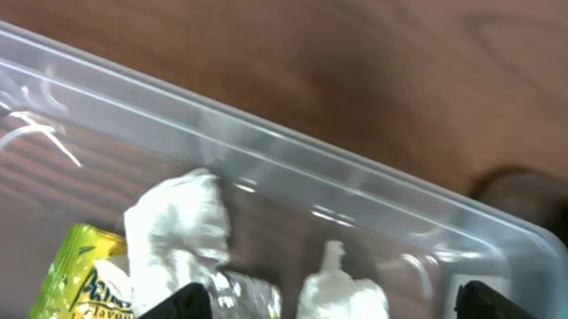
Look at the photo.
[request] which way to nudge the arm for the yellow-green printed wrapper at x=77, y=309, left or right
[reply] Left.
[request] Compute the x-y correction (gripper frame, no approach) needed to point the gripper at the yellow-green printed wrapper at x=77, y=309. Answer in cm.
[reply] 13.4 cm left, then 8.3 cm down.
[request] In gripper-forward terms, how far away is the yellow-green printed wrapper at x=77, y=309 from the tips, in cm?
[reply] 7.5 cm.
